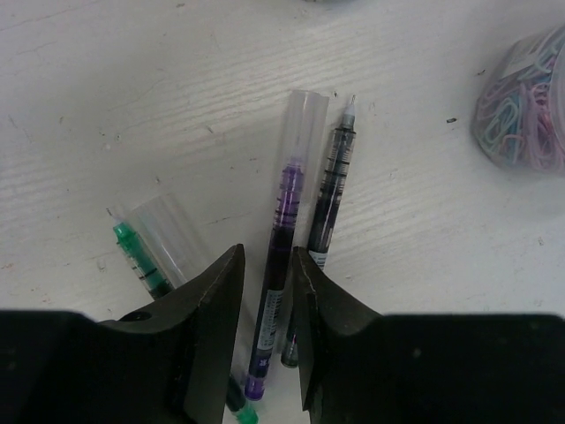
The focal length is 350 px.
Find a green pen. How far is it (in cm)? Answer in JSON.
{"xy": [134, 249], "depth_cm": 14.7}
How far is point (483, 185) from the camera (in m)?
0.154
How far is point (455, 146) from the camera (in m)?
0.149
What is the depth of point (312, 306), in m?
0.085
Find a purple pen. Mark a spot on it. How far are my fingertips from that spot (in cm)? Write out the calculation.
Where the fingertips would meet: pixel (268, 255), depth ~ 14.9 cm
Purple pen: pixel (309, 106), depth ~ 14.2 cm
Forward = object depth - fingertip depth = 14.2 - 14.9 = -0.7 cm
Right of the fingertips ~ 1.7 cm
Down from the fingertips ~ -6.2 cm
Distance = sqrt(forward**2 + right**2 + down**2) = sqrt((-0.7)**2 + 1.7**2 + (-6.2)**2) = 6.5 cm
